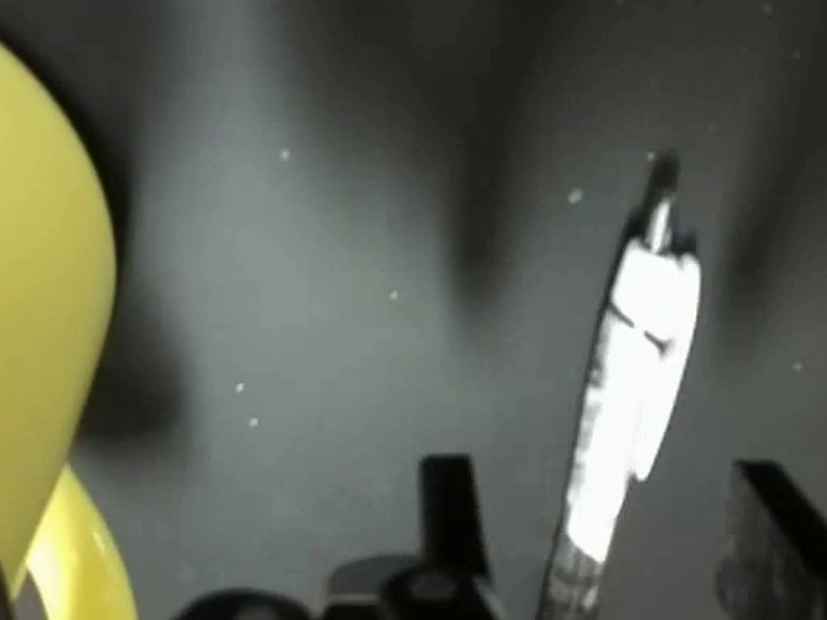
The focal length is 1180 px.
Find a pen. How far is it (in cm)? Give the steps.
Location: (621, 409)
Endpoints: (581, 409), (666, 429)
Size in the image = sqrt((666 - 581)^2 + (429 - 409)^2) = 87 px
Physical size: about 1.6 cm
Distance = focal length * physical size / size in the image = 1180 * 1.6 / 87 = 21.7 cm
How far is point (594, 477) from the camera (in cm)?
21.6
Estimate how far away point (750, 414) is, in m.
0.21
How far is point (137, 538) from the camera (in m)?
0.23
